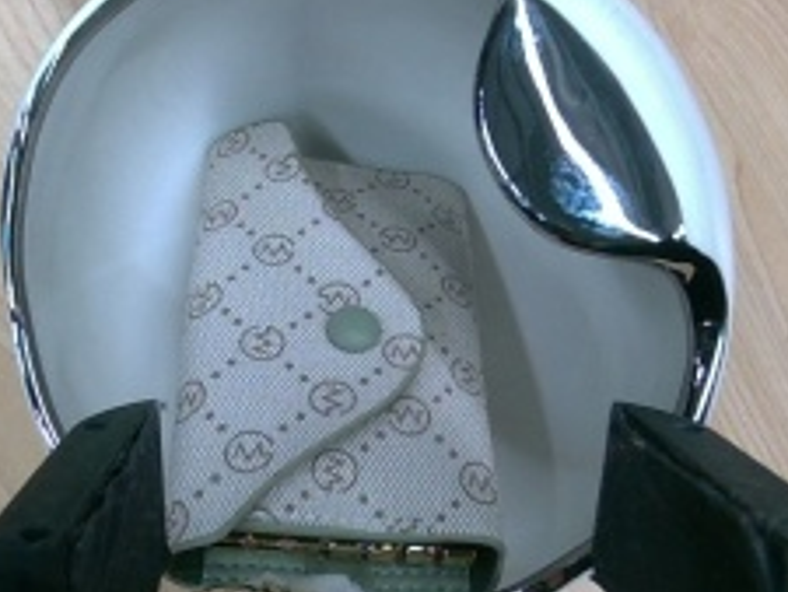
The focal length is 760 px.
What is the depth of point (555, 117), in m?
0.106
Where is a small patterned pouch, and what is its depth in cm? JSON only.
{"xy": [330, 457], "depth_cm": 13.7}
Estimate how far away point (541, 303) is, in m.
0.162
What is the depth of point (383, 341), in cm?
14.6
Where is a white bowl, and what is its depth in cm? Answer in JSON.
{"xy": [180, 64], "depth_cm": 16.0}
